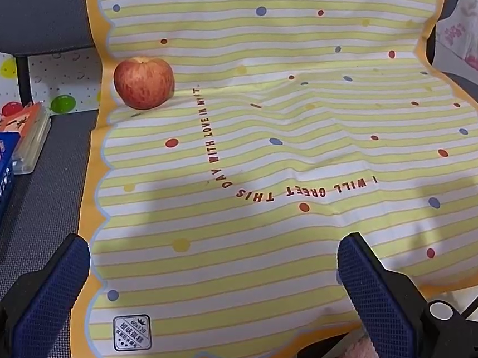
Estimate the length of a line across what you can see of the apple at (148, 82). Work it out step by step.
Real span ≈ 8.0 cm
Endpoints: (114, 86), (174, 80)
Apparent span = √((174 − 114)² + (86 − 80)²) = 60 px
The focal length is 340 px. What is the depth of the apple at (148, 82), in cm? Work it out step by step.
Depth = focal length × real span ÷ apparent span = 340 × 8.0 ÷ 60 = 45.3 cm
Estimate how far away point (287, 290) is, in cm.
24.5
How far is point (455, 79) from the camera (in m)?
0.501
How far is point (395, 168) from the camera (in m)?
0.340
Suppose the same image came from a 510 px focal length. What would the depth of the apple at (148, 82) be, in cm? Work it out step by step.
Depth = focal length × real span ÷ apparent span = 510 × 8.0 ÷ 60 = 68.0 cm
